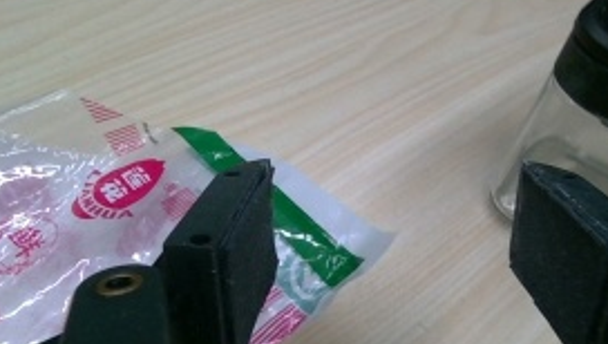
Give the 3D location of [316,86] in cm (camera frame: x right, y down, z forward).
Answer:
(0.7, -4.3, 24.7)

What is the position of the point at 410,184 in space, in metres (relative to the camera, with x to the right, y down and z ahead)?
(0.046, 0.005, 0.208)

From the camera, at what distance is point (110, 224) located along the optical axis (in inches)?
5.94

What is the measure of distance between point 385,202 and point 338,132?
0.043 m

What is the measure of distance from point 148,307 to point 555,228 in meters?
0.071

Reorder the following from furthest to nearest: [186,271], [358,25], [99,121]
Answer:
[358,25] > [99,121] > [186,271]

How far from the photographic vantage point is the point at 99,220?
0.152 m

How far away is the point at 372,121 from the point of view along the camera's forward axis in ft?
0.762

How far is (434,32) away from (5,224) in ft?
0.775

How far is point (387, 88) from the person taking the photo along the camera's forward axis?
25.0cm

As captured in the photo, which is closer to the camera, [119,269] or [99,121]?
[119,269]

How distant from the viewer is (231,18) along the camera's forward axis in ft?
0.915

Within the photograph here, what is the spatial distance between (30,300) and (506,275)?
157mm

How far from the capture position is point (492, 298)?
6.80 inches

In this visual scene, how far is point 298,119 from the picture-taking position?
9.04 inches

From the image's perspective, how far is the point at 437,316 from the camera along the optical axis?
0.167 m

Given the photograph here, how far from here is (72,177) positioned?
16.0 centimetres

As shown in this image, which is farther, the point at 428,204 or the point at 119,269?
the point at 428,204

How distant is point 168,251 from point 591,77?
0.121 metres

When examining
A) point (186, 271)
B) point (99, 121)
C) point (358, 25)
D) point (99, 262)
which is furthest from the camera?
point (358, 25)

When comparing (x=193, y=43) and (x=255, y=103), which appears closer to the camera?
(x=255, y=103)

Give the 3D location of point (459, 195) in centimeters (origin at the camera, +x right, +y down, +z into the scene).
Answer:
(6.8, 1.0, 20.5)

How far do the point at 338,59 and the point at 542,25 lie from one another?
14.7 cm
